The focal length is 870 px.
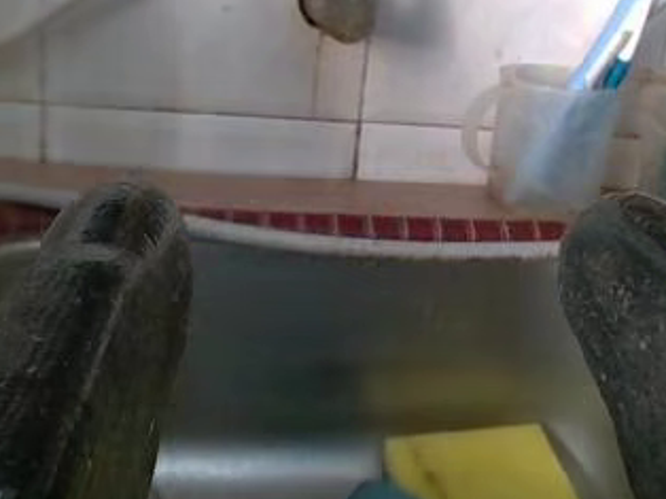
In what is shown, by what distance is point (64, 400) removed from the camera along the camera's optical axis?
2.51 inches

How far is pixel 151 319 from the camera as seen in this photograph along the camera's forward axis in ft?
0.272

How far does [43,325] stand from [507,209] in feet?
1.480

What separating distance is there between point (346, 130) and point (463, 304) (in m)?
0.129

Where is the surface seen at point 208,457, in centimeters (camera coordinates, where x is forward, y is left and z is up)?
(48.4, 6.9, -11.3)

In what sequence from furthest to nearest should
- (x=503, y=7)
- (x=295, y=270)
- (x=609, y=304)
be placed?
1. (x=503, y=7)
2. (x=295, y=270)
3. (x=609, y=304)

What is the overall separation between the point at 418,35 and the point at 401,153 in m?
0.075

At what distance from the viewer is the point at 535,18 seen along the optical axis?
0.509m

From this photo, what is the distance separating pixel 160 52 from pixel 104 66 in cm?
3.3

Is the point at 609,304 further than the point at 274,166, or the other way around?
the point at 274,166

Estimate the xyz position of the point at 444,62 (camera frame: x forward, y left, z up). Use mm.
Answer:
(513, -67, 114)

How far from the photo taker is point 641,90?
0.462m

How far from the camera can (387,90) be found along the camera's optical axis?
20.30 inches

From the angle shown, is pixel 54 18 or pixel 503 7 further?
pixel 503 7

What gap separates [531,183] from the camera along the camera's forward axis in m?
0.487

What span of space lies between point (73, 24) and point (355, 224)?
19.6 cm

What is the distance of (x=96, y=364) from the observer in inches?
2.65

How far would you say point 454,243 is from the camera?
1.520 feet

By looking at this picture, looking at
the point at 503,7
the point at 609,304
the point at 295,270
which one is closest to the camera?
the point at 609,304

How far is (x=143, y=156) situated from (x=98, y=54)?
0.066m

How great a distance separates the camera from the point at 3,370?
0.214 ft

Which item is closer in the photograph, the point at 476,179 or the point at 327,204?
the point at 327,204

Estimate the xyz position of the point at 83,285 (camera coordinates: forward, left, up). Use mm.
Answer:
(73, 21, -3)
